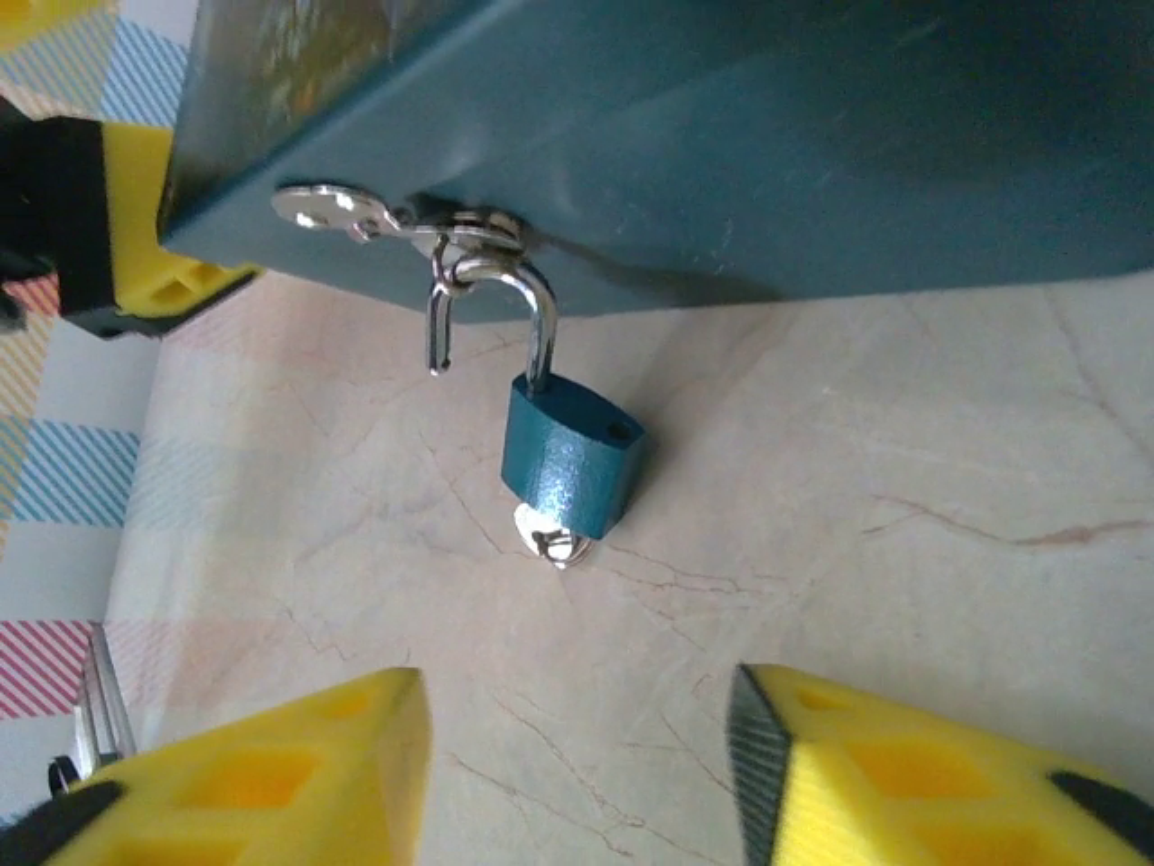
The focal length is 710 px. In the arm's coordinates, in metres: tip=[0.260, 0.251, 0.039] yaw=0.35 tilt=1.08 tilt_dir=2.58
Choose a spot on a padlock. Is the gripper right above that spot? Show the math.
Padlock: at (574, 466)
Going straight down, the gripper lands at: (722, 695)
Offset right in the image ~ -0.013 m
Offset up in the image ~ 0.037 m
Image right, in the arm's axes = (cos(yaw), sin(yaw)) = (cos(0.35), sin(0.35)) = (0.939, 0.343)
Image up, in the arm's axes = (-sin(yaw), cos(yaw)) = (-0.343, 0.939)
Move = offset right * image right + offset up * image up = -0.013 * (0.939, 0.343) + 0.037 * (-0.343, 0.939) = (-0.025, 0.030) m
New position = tip + move = (0.260, 0.251) + (-0.025, 0.030) = (0.235, 0.281) m
Distance to move = sqrt((-0.025)**2 + 0.030**2) = 0.039 m
Lined up (within 0.02 m)? 0.039 >= 0.02, so no
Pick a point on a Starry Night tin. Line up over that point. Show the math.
Starry Night tin: at (758, 147)
Going straight down, the gripper lands at: (722, 695)
Offset right in the image ~ 0.044 m
Offset up in the image ~ 0.052 m
Image right, in the arm's axes = (cos(yaw), sin(yaw)) = (cos(0.35), sin(0.35)) = (0.939, 0.343)
Image up, in the arm's axes = (-sin(yaw), cos(yaw)) = (-0.343, 0.939)
Move = offset right * image right + offset up * image up = 0.044 * (0.939, 0.343) + 0.052 * (-0.343, 0.939) = (0.023, 0.064) m
New position = tip + move = (0.260, 0.251) + (0.023, 0.064) = (0.283, 0.315) m
Distance to move = sqrt(0.023**2 + 0.064**2) = 0.068 m
Lined up to begin with (within 0.02 m)? 0.068 >= 0.02, so no
